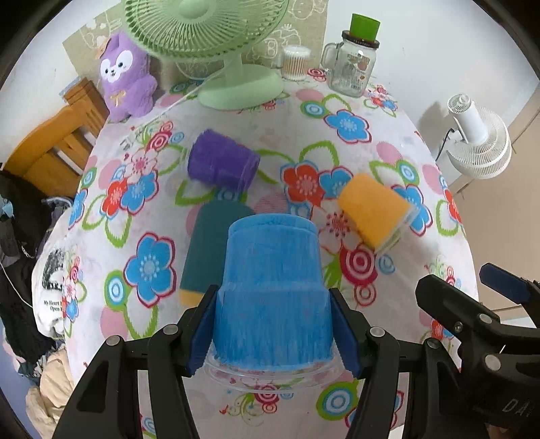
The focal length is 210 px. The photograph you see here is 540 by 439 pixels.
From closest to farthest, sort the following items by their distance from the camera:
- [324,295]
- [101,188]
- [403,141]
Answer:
[324,295], [101,188], [403,141]

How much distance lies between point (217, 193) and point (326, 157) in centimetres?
16.4

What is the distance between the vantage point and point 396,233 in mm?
243

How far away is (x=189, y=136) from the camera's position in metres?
0.300

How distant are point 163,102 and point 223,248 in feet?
1.305

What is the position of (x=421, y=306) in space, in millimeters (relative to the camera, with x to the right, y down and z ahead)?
(80, 38, 85)

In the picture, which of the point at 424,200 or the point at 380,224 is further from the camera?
the point at 424,200

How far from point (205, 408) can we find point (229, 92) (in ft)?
1.621

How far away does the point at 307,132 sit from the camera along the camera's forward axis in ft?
0.984

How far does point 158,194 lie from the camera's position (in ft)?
0.869

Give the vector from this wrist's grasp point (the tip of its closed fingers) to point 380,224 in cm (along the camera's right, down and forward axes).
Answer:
(11.1, -4.6, 6.1)

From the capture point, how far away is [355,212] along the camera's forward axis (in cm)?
21.5

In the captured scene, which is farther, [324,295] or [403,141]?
[403,141]

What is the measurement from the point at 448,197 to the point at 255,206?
33.9 cm

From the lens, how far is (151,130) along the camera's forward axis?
31.3cm

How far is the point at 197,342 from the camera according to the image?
7.3 centimetres

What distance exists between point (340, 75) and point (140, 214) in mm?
434

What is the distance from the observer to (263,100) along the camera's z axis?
323mm

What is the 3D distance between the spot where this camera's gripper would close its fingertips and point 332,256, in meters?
0.128

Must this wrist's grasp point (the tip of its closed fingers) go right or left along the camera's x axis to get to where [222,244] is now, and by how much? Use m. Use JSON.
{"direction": "left", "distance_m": 0.045}

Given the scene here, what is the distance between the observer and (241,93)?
12.36 inches

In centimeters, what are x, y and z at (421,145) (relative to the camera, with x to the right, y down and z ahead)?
(29.8, -18.0, 30.5)

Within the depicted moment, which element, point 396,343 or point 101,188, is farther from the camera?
point 101,188

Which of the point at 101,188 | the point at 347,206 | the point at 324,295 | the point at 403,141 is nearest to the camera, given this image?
the point at 324,295

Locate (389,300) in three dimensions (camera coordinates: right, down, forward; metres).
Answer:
(0.145, 0.080, 0.217)

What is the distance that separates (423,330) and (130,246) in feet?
1.367

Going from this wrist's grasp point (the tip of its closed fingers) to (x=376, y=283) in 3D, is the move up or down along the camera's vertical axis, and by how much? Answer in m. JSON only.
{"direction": "down", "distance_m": 0.024}
